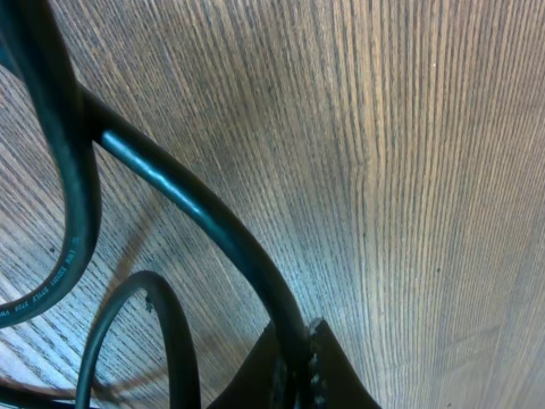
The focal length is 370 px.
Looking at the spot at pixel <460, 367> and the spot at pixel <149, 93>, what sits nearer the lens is the spot at pixel <149, 93>.
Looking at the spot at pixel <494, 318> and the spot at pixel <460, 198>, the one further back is the spot at pixel <494, 318>.
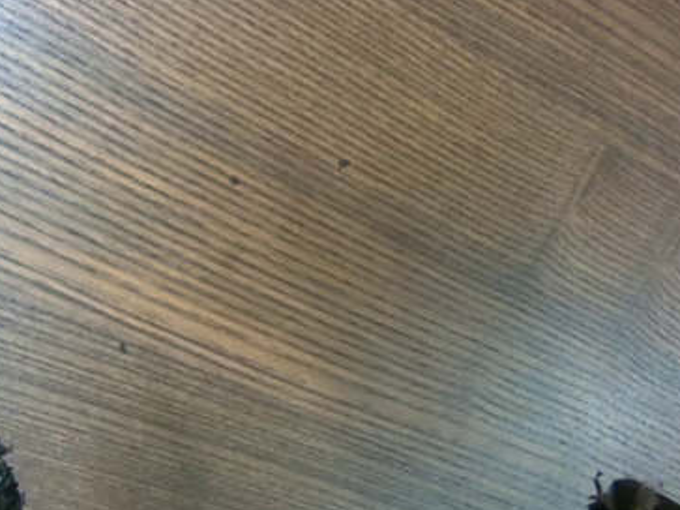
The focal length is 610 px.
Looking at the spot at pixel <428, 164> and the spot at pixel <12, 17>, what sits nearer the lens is the spot at pixel <12, 17>.
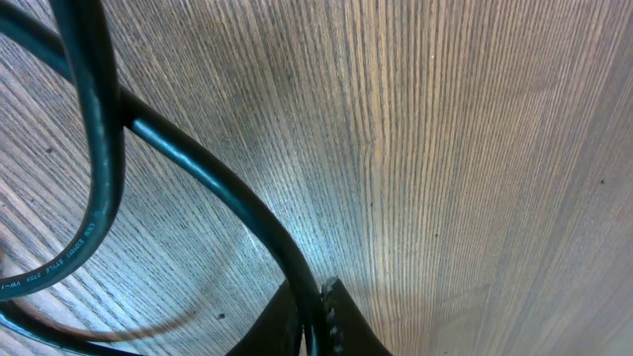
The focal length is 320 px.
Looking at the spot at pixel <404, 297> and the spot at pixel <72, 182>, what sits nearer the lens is the spot at pixel <72, 182>.
